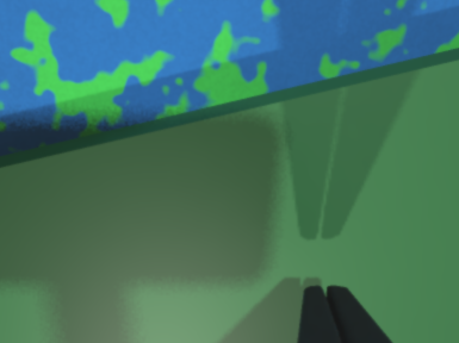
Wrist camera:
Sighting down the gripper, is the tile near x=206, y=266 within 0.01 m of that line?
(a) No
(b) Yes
a
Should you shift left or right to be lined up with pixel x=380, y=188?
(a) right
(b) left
a
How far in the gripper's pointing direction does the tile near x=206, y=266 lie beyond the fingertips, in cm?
1.0 cm
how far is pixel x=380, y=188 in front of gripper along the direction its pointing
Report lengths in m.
0.012 m
